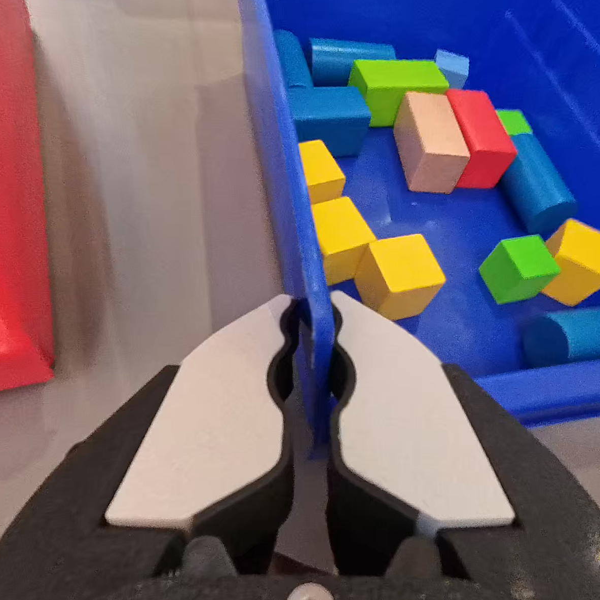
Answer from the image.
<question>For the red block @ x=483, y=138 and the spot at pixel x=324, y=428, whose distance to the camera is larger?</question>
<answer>The red block @ x=483, y=138.</answer>
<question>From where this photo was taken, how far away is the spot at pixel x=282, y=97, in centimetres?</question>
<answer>14.3 cm.</answer>
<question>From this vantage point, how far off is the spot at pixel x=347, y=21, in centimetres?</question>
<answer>29.0 cm.</answer>
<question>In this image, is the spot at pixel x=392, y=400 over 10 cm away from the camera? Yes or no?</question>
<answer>No.</answer>
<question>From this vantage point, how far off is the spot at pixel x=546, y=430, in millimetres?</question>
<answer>191 mm.</answer>
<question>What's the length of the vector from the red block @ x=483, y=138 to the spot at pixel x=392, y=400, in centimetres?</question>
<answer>22.3 cm.</answer>
